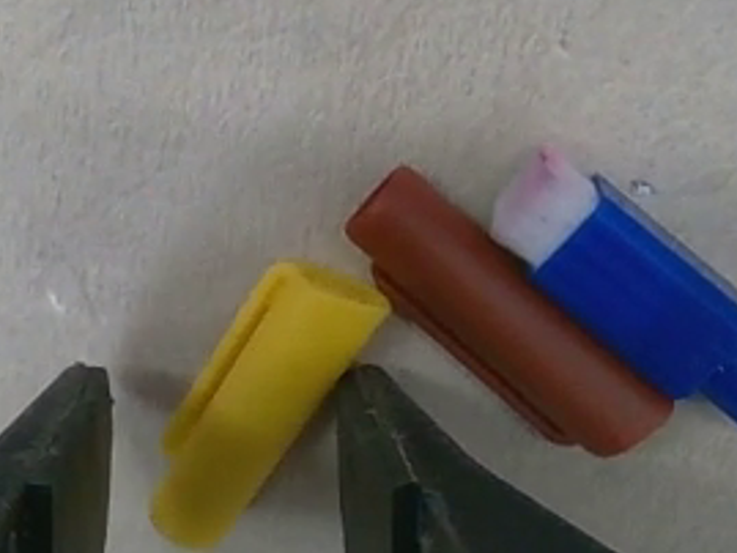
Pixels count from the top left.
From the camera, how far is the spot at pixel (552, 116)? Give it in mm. 139 mm
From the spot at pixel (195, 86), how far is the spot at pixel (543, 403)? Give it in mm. 56 mm
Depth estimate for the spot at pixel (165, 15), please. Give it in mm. 139 mm
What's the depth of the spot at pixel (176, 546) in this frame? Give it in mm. 157 mm
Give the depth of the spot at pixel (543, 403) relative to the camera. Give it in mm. 143 mm
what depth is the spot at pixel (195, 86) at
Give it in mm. 142 mm
